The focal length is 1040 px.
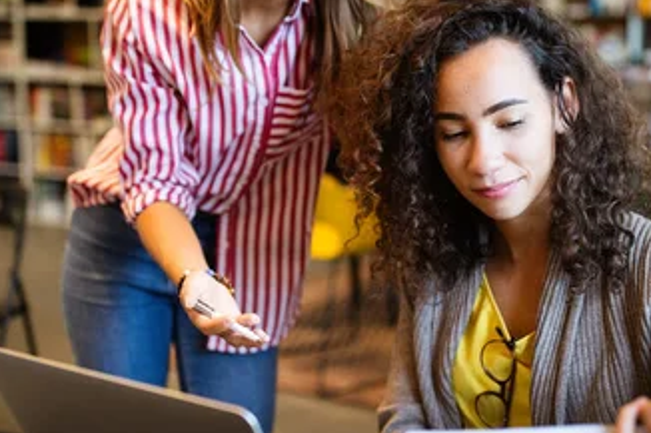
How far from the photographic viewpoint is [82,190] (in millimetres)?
1794

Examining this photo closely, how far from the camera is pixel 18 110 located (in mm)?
7787

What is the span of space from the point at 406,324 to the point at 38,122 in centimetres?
670

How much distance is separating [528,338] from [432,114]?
310mm

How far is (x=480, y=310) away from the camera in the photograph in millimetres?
1379

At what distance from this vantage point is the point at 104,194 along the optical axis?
1.75 meters

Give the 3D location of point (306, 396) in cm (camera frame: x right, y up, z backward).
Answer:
(-7, -65, -384)

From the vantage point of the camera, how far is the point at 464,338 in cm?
137

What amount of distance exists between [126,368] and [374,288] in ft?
1.43

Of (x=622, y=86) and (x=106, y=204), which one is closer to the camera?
(x=622, y=86)

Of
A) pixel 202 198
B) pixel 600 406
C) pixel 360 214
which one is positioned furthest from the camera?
pixel 202 198

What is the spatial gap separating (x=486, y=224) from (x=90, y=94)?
20.8 ft

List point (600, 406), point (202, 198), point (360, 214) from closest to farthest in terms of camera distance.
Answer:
point (600, 406), point (360, 214), point (202, 198)

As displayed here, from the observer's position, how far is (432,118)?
52.4 inches

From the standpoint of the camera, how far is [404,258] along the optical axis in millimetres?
1409

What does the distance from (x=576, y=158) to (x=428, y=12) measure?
27 cm

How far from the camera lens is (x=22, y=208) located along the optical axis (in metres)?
3.30

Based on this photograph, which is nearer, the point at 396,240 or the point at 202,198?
the point at 396,240

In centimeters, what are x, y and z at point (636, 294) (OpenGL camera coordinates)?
(37, -9, -123)

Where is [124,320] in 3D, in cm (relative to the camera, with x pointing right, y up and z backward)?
(-33, -17, -176)

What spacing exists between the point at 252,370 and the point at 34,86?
20.9 feet

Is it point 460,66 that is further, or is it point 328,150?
point 328,150

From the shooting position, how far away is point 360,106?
4.76 ft
